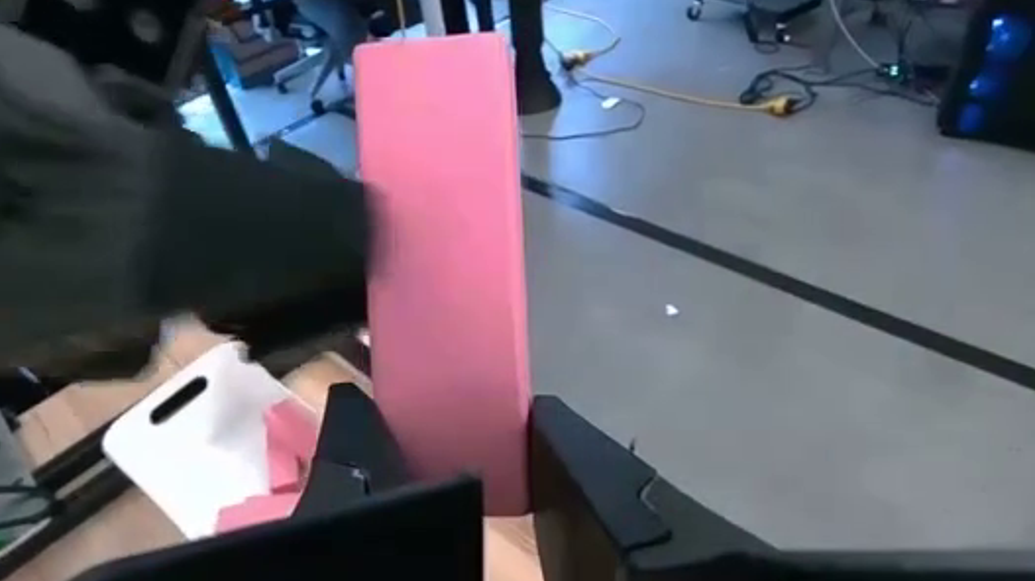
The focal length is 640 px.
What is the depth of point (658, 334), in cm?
176.9
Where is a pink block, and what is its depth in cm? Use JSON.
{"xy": [438, 122], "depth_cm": 9.6}
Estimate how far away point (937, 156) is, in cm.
218.2
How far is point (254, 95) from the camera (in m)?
3.33
